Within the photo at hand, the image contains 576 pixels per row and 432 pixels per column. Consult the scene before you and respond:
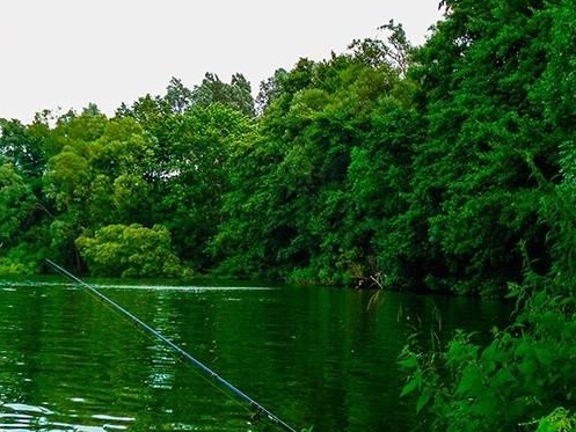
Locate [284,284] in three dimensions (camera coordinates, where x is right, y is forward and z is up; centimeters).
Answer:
(-18, 4976, -383)

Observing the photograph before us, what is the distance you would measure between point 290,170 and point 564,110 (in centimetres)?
2965

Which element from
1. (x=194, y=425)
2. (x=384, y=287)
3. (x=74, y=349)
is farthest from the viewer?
(x=384, y=287)

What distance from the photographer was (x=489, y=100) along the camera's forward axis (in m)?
33.4

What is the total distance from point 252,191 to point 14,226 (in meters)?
20.9

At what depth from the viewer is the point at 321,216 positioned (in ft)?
163

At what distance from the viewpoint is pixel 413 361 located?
17.7ft

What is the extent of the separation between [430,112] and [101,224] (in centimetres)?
3353

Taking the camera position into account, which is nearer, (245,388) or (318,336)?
(245,388)

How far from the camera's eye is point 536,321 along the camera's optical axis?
5722 millimetres

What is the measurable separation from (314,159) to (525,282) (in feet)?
147

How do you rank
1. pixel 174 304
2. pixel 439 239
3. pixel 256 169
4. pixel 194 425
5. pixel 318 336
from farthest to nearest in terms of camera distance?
pixel 256 169 > pixel 439 239 > pixel 174 304 > pixel 318 336 > pixel 194 425

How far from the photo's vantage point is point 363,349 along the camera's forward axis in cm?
1656

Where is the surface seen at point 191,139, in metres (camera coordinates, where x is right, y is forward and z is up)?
(-6.97, 65.23, 5.56)

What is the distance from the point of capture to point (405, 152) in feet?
134

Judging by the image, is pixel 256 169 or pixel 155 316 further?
pixel 256 169

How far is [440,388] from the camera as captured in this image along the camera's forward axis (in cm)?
621

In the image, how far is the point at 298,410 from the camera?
1040cm

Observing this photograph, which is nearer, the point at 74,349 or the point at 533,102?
the point at 74,349

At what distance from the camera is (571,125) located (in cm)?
2612

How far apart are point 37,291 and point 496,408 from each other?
3146 centimetres

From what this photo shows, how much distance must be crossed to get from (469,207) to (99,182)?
3927 cm

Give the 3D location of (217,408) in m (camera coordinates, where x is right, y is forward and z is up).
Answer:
(-0.82, 10.40, -2.24)
